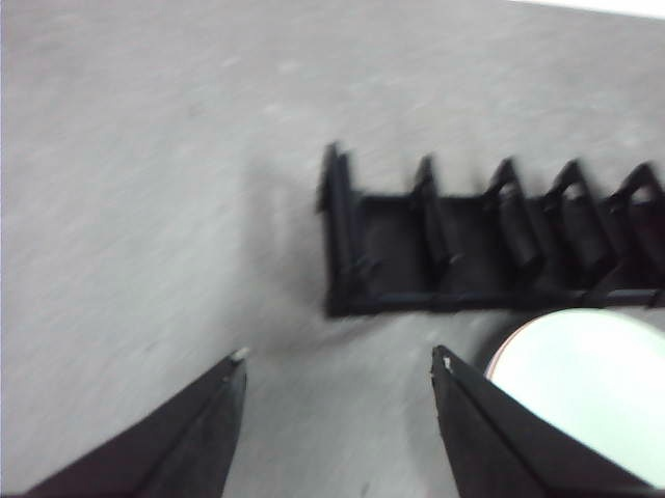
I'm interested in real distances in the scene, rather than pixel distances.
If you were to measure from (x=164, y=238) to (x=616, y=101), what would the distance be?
56.1 centimetres

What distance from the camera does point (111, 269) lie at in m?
0.37

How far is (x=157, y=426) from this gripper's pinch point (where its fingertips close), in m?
0.05

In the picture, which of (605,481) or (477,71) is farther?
(477,71)

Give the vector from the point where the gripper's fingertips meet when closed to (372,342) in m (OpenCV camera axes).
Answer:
(0.024, 0.044, 0.247)

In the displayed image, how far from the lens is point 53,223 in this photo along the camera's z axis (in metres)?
0.39

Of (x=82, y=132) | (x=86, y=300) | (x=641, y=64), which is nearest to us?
(x=86, y=300)

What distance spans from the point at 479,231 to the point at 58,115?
0.41m

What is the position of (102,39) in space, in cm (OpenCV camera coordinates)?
(-25.8, -22.8, 51.4)

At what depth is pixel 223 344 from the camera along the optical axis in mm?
352

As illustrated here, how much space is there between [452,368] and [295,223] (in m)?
0.33

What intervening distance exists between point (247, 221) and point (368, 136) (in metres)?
0.17

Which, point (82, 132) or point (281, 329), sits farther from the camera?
point (82, 132)

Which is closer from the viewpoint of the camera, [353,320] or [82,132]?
[353,320]

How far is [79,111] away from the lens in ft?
1.49

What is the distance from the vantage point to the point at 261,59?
1.757 feet

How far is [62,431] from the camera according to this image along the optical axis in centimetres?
30.6

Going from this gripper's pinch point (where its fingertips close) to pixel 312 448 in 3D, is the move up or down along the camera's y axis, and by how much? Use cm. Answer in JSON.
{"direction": "down", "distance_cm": 10.6}

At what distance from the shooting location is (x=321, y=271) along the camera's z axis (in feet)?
1.31

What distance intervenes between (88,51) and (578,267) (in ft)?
1.74

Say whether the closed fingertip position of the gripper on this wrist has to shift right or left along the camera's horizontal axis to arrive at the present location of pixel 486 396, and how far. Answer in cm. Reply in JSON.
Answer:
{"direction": "right", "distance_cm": 2.8}

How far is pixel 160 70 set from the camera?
0.50 meters

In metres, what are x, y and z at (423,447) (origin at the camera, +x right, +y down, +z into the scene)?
(0.058, 0.140, 0.334)

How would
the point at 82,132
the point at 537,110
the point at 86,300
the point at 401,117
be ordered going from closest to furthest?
the point at 86,300
the point at 82,132
the point at 401,117
the point at 537,110

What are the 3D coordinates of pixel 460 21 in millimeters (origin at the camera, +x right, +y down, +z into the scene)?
(162, -308, 639)

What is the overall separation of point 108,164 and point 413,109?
31.8 cm

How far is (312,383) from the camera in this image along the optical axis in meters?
0.35
